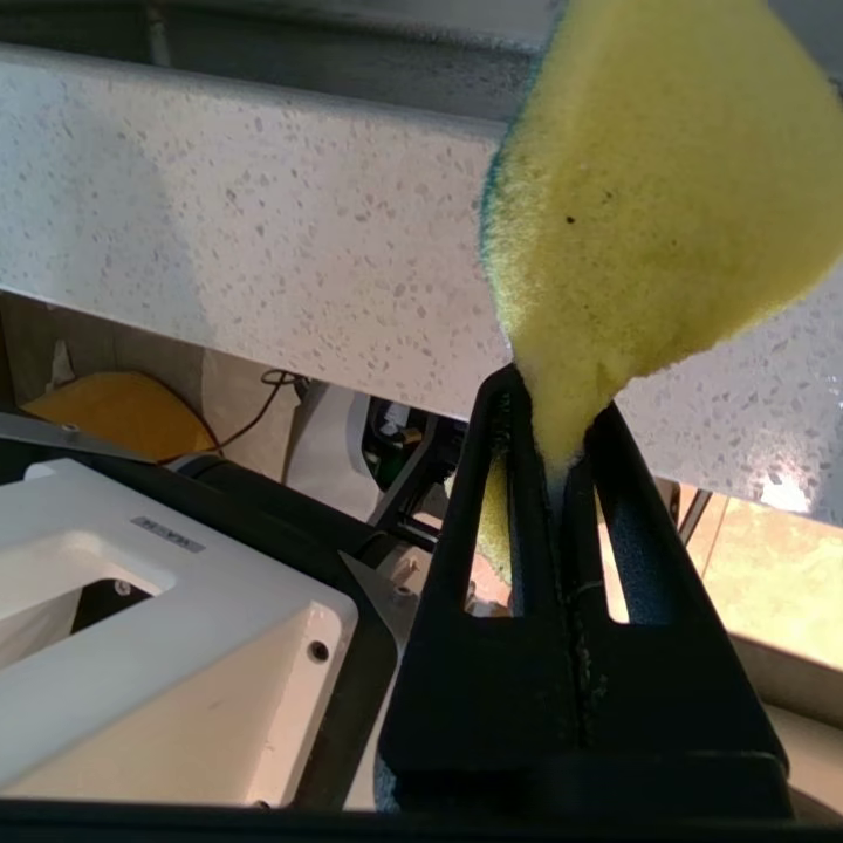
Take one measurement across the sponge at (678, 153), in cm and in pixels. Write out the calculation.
Physical span ≈ 5.4 cm
Edges: (494, 302), (805, 52)
Apparent span = √((805 − 494)² + (302 − 52)²) = 399 px
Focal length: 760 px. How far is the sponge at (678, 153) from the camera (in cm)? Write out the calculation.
Depth = focal length × physical span ÷ apparent span = 760 × 5.4 ÷ 399 = 10.3 cm
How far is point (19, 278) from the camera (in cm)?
34.8
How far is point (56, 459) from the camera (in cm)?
45.0
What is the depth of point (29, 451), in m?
0.442
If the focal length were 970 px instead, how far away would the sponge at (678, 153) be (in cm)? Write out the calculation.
Depth = focal length × physical span ÷ apparent span = 970 × 5.4 ÷ 399 = 13.1 cm
